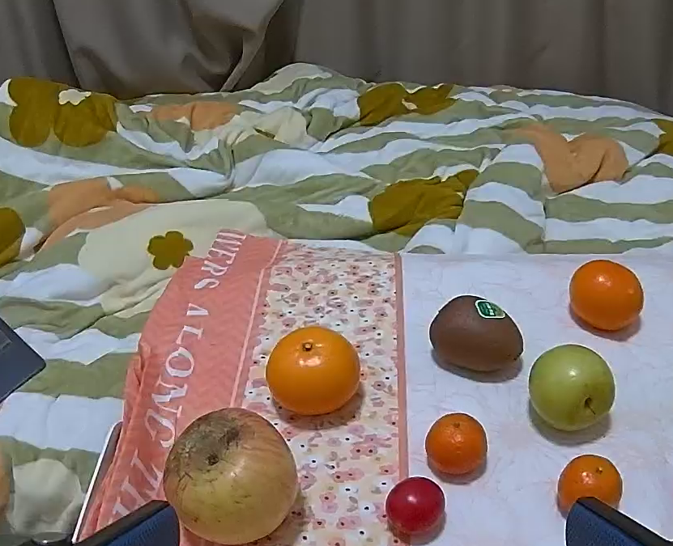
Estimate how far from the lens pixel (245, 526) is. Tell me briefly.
Roughly 27.8cm from the viewpoint.

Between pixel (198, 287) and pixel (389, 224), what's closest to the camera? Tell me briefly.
Pixel (198, 287) is closer.

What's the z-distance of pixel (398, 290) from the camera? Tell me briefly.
It's 48.2cm away.

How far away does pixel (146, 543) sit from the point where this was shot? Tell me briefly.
Approximately 12.0cm.

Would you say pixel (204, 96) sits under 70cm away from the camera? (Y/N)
N

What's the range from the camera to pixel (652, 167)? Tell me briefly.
Around 102.9cm.

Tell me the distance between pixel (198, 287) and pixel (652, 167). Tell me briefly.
The distance is about 91.7cm.

